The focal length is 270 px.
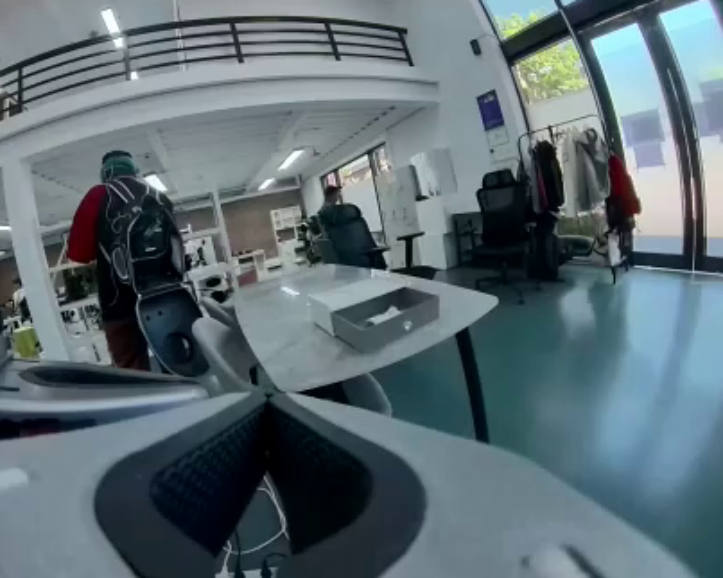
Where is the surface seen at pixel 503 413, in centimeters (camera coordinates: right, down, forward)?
(76.0, 64.1, 138.2)

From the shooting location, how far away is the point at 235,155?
3992 mm

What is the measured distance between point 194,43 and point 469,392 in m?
3.784

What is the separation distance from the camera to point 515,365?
1.721m

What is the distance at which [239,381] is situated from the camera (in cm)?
64.0

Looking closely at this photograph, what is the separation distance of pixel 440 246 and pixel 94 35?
513.5cm

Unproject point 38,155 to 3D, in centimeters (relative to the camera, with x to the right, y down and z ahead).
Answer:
(-294.0, -125.6, 118.0)

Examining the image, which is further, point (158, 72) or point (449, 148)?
point (449, 148)

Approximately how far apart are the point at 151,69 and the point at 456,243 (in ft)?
14.319

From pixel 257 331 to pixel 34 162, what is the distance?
317.0cm

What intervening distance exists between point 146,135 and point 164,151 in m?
0.539

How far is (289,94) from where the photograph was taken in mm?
2416

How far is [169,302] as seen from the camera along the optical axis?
3.727 ft

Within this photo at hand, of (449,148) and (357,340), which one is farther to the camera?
(449,148)

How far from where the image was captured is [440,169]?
3797 millimetres

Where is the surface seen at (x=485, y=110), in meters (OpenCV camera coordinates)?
(1.711, -2.185, 3.110)

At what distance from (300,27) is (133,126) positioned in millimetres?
2482

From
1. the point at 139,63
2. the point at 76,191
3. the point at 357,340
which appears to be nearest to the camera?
the point at 357,340

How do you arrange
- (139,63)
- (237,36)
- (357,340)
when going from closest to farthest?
(357,340)
(139,63)
(237,36)

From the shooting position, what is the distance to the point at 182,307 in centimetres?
117.7

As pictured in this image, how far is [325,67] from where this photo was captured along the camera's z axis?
8.231 feet

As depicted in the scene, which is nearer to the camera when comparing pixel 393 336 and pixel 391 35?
pixel 393 336

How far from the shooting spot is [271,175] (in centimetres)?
444.6
